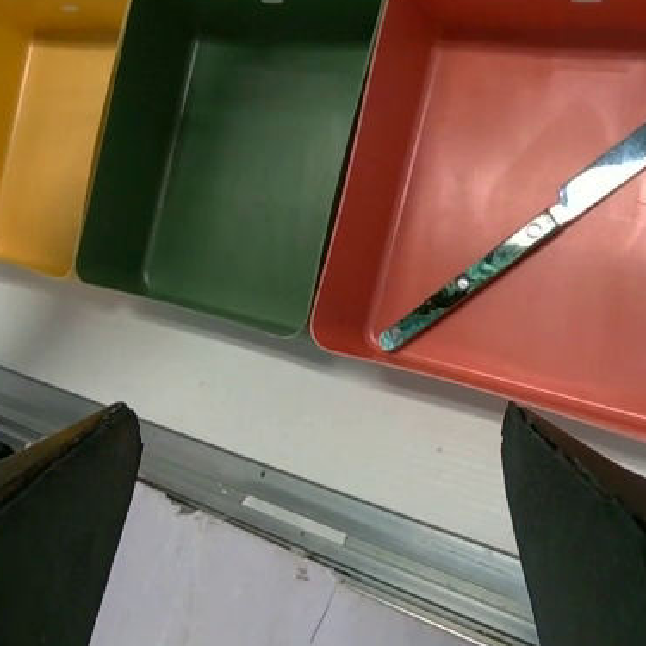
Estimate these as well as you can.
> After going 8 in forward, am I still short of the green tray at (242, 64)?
yep
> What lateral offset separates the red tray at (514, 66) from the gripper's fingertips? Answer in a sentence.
It's 3.7 in to the right.
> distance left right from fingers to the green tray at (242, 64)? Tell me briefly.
2.7 in to the left or so.
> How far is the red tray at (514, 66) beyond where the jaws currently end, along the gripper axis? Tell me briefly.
10.4 in.
